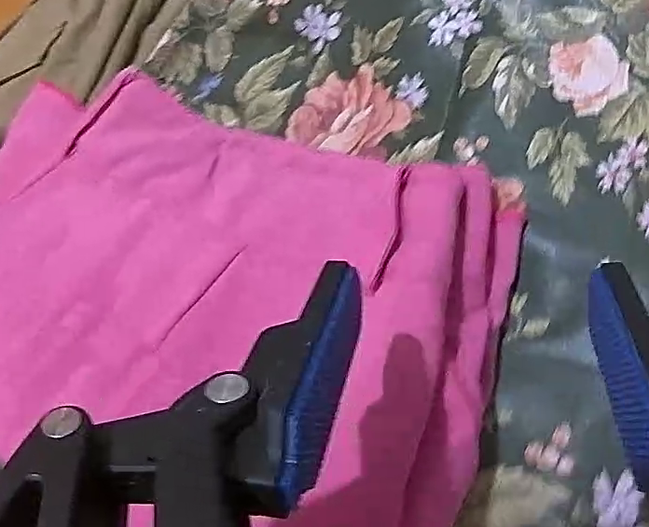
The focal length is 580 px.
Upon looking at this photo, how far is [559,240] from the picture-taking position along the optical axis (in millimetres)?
190

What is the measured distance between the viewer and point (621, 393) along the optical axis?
0.09 meters

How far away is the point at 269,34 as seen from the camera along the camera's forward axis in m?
0.29

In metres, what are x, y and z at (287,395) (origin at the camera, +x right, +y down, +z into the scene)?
(-0.006, 0.020, 0.086)

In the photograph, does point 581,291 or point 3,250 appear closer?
point 581,291

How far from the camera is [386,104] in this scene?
0.24m

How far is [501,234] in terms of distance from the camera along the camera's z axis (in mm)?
193

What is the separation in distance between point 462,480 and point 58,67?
1.153 feet

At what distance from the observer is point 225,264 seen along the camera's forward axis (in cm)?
20.4

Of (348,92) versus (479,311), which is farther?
(348,92)

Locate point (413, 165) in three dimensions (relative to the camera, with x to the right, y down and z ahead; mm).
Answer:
(31, -35, 200)

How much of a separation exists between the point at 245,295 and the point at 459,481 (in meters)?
0.09

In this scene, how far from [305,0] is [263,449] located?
25.2cm

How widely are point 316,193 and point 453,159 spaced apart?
2.19 inches

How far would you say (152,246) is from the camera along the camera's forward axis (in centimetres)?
21.4

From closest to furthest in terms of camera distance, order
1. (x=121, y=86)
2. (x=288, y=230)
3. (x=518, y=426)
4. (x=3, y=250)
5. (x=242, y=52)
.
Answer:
(x=518, y=426)
(x=288, y=230)
(x=3, y=250)
(x=121, y=86)
(x=242, y=52)

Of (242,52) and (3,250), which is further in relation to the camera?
(242,52)

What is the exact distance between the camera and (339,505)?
5.56 inches

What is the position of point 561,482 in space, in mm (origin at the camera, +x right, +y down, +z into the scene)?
(68, 72, 160)

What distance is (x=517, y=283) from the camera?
7.54 inches

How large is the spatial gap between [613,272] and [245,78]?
9.03 inches

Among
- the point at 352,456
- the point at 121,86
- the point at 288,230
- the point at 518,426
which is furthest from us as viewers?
the point at 121,86

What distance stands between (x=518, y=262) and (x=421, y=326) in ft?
0.17
